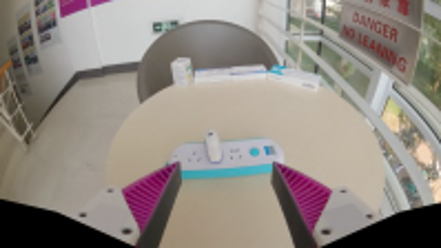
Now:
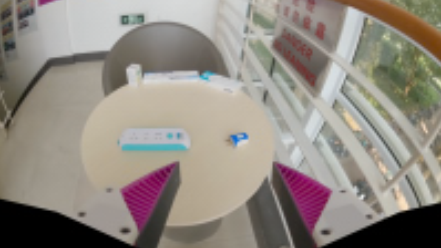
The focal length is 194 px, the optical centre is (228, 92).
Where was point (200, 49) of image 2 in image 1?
[250, 48]
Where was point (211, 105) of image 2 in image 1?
[293, 104]
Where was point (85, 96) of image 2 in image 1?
[118, 108]
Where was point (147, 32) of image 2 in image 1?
[187, 31]
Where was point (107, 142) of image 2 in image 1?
[148, 165]
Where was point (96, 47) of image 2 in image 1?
[128, 58]
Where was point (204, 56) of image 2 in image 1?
[256, 55]
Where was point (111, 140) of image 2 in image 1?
[155, 162]
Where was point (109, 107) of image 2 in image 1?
[149, 114]
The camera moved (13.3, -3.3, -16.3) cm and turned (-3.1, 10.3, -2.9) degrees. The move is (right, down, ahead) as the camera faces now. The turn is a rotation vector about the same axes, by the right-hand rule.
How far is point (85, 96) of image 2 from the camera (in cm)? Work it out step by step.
In image 1: (118, 108)
Lens distortion: too large to triangulate
Depth by eye ≈ 169.7 cm
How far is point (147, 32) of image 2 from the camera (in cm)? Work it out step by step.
In image 1: (187, 31)
Lens distortion: too large to triangulate
Depth by eye ≈ 121.9 cm
